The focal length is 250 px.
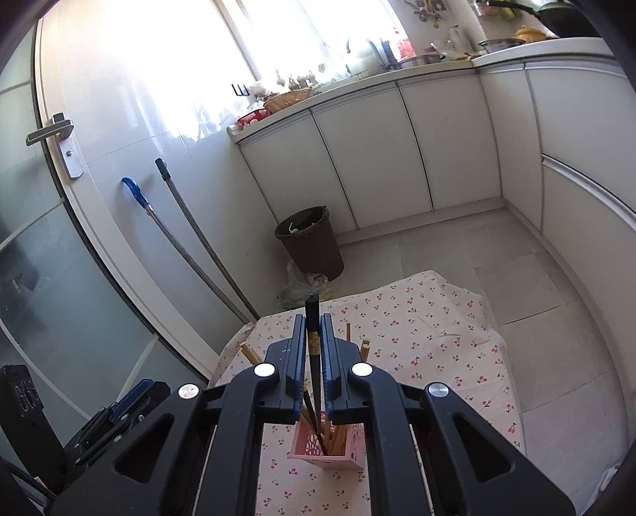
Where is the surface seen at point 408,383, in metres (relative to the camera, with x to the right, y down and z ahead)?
(0.158, 0.201, 0.350)

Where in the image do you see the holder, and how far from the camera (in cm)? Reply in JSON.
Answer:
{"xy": [329, 448], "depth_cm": 26.5}

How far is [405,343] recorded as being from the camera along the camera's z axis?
16.29 inches

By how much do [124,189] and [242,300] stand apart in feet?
1.742

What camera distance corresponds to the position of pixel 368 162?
1.022 m

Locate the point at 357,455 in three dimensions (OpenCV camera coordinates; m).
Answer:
(0.060, 0.261, 0.251)

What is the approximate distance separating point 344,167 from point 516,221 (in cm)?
89.3

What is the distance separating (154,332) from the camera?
449 millimetres

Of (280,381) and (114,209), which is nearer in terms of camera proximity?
(280,381)

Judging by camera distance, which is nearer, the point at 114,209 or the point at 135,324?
the point at 135,324

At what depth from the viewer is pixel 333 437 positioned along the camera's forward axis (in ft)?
0.869

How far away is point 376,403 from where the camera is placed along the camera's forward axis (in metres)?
0.061

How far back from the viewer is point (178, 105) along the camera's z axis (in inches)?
28.42

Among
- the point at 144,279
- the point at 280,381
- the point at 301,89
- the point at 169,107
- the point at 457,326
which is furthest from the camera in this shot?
the point at 301,89

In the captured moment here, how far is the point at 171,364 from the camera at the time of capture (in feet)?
1.527

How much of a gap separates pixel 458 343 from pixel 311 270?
78.0 centimetres

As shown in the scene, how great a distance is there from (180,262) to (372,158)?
88.3 centimetres

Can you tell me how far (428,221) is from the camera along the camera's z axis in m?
1.141
